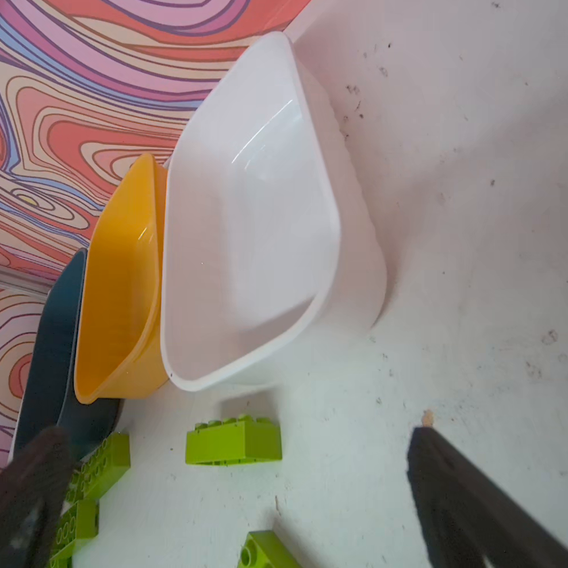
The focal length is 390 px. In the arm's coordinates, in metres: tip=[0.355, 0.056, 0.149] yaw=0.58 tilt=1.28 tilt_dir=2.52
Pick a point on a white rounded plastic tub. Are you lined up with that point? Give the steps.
White rounded plastic tub: at (273, 256)
Going straight down, the gripper lands at: (473, 482)
Error right in the image: about -0.097 m
Error up in the image: about 0.152 m
Image right, in the arm's axes = (cos(yaw), sin(yaw)) = (cos(0.58), sin(0.58)) = (0.836, 0.548)
Image up, in the arm's axes = (-sin(yaw), cos(yaw)) = (-0.548, 0.836)
Move = error right * image right + error up * image up = -0.097 * (0.836, 0.548) + 0.152 * (-0.548, 0.836) = (-0.164, 0.074) m
Goal = tip + move = (0.355, 0.056) + (-0.164, 0.074) = (0.191, 0.130) m
Length of the move = sqrt((-0.164)^2 + 0.074^2) = 0.180 m
Lined up (within 0.02 m)? 0.180 >= 0.02, so no
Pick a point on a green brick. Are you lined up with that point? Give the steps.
Green brick: at (108, 464)
Going straight down, the gripper lands at: (473, 482)
Error right in the image: about -0.322 m
Error up in the image: about 0.035 m
Image right, in the arm's axes = (cos(yaw), sin(yaw)) = (cos(0.58), sin(0.58)) = (0.836, 0.548)
Image up, in the arm's axes = (-sin(yaw), cos(yaw)) = (-0.548, 0.836)
Move = error right * image right + error up * image up = -0.322 * (0.836, 0.548) + 0.035 * (-0.548, 0.836) = (-0.288, -0.147) m
Goal = tip + move = (0.355, 0.056) + (-0.288, -0.147) = (0.067, -0.091) m
Length of the move = sqrt((-0.288)^2 + (-0.147)^2) = 0.323 m
Lined up (within 0.02 m)? 0.323 >= 0.02, so no
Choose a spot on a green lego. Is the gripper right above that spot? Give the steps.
Green lego: at (238, 440)
Going straight down, the gripper lands at: (473, 482)
Error right in the image: about -0.116 m
Error up in the image: about 0.027 m
Image right, in the arm's axes = (cos(yaw), sin(yaw)) = (cos(0.58), sin(0.58)) = (0.836, 0.548)
Image up, in the arm's axes = (-sin(yaw), cos(yaw)) = (-0.548, 0.836)
Move = error right * image right + error up * image up = -0.116 * (0.836, 0.548) + 0.027 * (-0.548, 0.836) = (-0.112, -0.041) m
Goal = tip + move = (0.355, 0.056) + (-0.112, -0.041) = (0.243, 0.015) m
Length of the move = sqrt((-0.112)^2 + (-0.041)^2) = 0.119 m
Lined up (within 0.02 m)? 0.119 >= 0.02, so no
